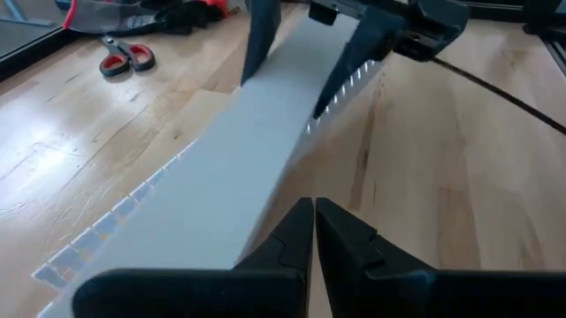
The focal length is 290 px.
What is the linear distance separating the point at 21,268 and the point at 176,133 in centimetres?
16.7

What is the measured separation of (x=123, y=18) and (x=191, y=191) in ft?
1.686

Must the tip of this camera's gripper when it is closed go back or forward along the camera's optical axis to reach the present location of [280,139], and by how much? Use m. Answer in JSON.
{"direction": "forward", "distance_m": 0.048}

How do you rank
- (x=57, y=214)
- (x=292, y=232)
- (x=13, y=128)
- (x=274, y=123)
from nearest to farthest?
(x=292, y=232) < (x=274, y=123) < (x=57, y=214) < (x=13, y=128)

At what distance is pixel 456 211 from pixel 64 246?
317mm

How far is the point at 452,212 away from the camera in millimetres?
237

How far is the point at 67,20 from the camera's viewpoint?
450 mm

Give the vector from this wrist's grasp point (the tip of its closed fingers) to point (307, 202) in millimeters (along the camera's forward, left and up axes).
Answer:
(-10, 2, 5)

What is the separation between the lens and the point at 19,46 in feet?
1.384

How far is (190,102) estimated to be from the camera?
34.8cm

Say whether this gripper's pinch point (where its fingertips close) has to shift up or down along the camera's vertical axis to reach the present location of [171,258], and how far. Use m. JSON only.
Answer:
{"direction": "down", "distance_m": 0.018}

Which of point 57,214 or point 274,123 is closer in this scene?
point 274,123

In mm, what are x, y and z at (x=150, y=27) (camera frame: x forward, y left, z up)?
(478, 226, 226)

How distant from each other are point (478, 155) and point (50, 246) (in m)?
0.384

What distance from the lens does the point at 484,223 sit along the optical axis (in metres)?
0.230

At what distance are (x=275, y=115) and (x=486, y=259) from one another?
188mm

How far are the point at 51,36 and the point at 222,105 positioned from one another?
1.089 feet

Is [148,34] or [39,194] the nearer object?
[39,194]

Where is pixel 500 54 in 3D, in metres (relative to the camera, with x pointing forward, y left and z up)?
(0.420, -0.319, 0.160)

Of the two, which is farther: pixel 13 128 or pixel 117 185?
pixel 13 128

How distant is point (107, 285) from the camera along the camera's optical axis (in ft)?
0.114

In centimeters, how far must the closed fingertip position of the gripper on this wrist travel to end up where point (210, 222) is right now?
4.3

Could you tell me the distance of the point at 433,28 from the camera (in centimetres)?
19.1

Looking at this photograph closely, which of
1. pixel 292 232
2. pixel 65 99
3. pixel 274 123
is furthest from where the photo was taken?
pixel 65 99

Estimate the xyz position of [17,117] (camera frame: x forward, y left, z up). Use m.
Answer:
(0.333, 0.315, 0.052)

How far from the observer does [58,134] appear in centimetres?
31.1

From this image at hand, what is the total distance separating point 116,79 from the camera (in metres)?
0.388
